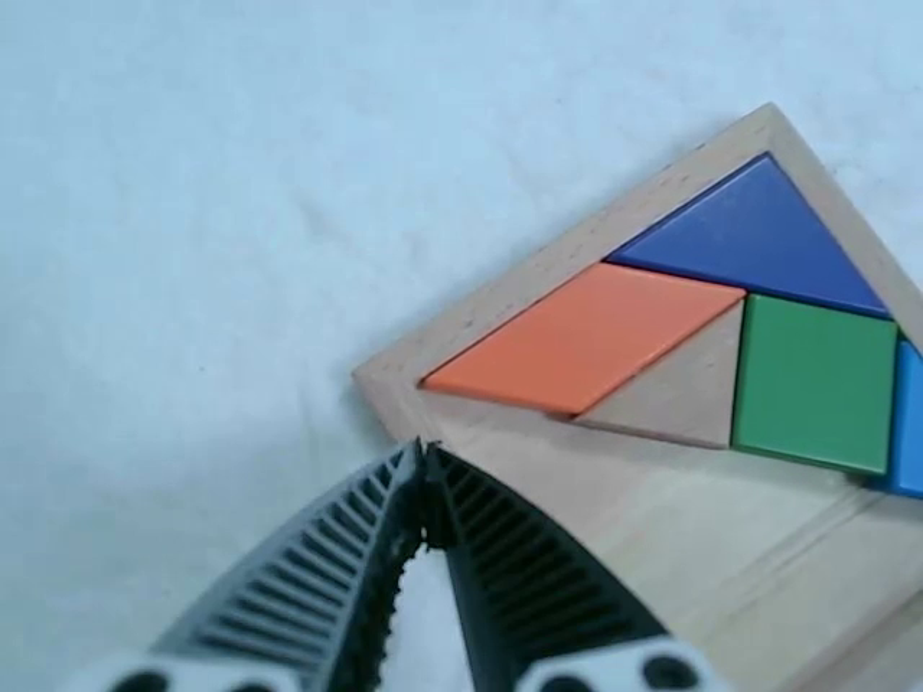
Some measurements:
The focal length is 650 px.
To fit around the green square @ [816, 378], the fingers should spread 3.4 centimetres.
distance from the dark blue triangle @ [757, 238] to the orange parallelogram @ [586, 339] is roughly 4.7 centimetres
